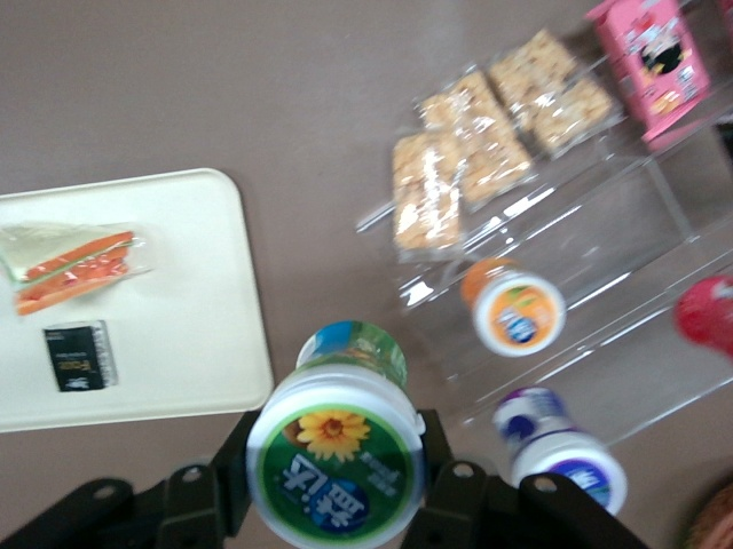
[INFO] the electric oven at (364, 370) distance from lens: not visible
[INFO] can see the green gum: yes
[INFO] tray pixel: (173, 342)
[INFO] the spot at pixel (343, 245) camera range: 46 cm
